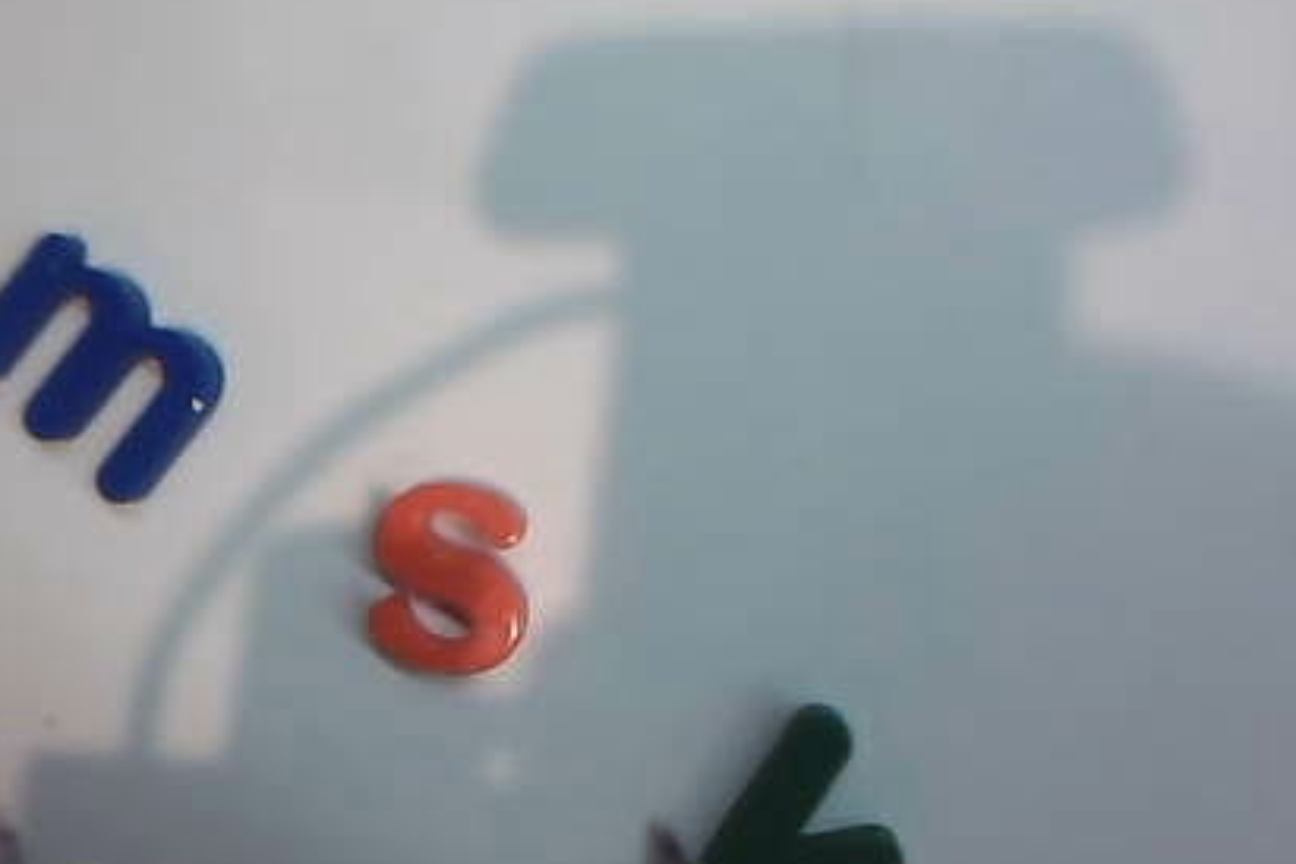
Would you mind estimating how wide the red letter at [455, 575] is, in metres? Number only.
0.016

How long does the red letter at [455, 575] measure from end to end, in metres? Number only.
0.023

